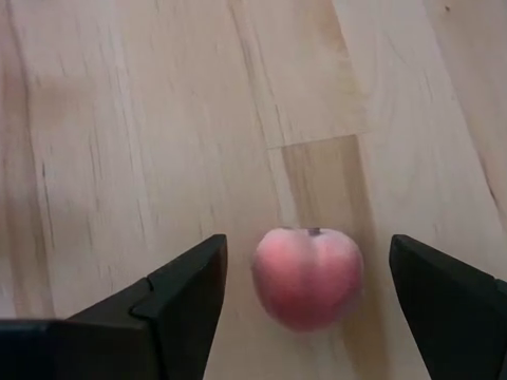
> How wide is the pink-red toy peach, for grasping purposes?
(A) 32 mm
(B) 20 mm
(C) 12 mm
(A)
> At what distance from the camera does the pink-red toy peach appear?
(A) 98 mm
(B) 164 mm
(A)
